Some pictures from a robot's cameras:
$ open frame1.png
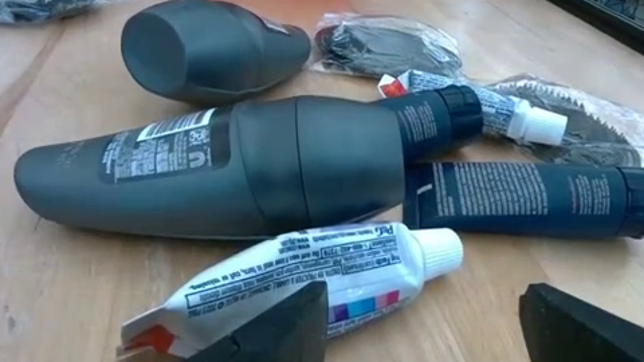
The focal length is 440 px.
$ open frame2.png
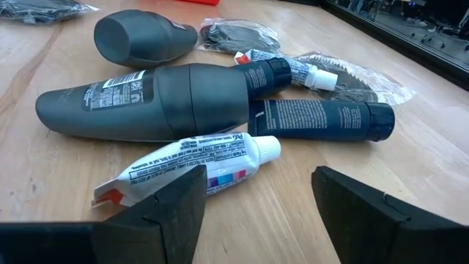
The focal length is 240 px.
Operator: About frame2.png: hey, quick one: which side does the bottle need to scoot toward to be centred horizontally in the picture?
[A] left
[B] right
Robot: A
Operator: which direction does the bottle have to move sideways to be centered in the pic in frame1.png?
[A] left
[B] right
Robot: A
